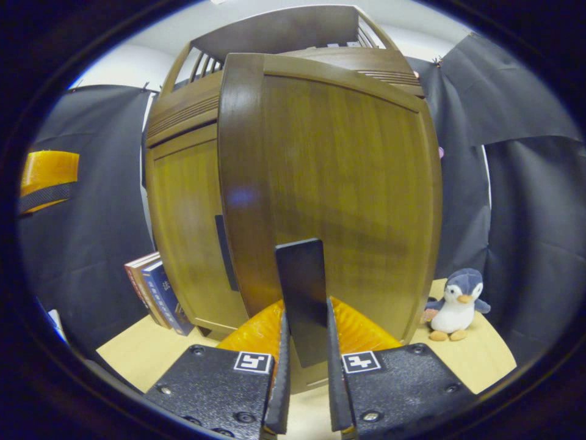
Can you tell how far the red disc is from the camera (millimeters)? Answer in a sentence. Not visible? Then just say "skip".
skip
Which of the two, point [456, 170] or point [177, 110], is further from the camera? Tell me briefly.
Looks like point [456, 170].
